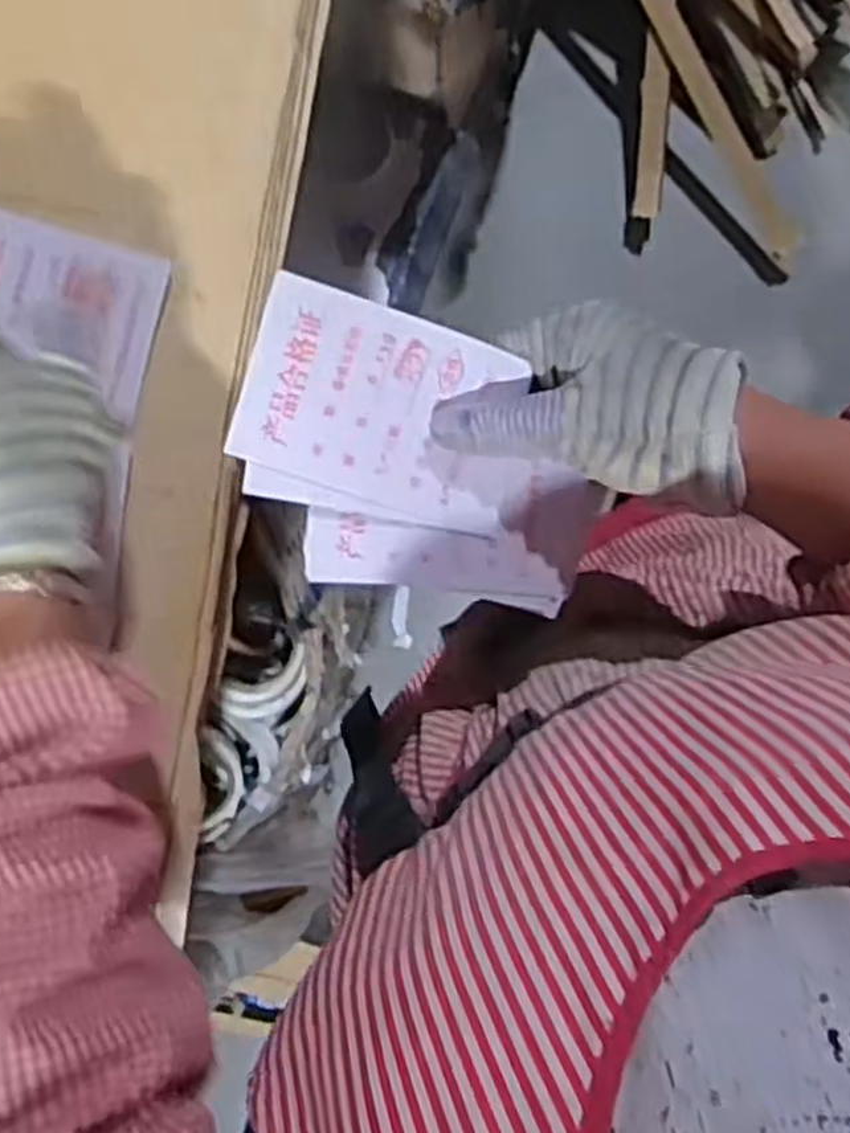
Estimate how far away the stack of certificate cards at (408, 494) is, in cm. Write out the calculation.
Edges: (240, 387), (601, 511)
True size ~ 15.9 cm
Apparent size = sqrt((601 - 240)**2 + (511 - 387)**2) = 382 px
Focal length ~ 1010 px
Depth = focal length * true size / apparent size = 1010 * 15.9 / 382 = 42.0 cm
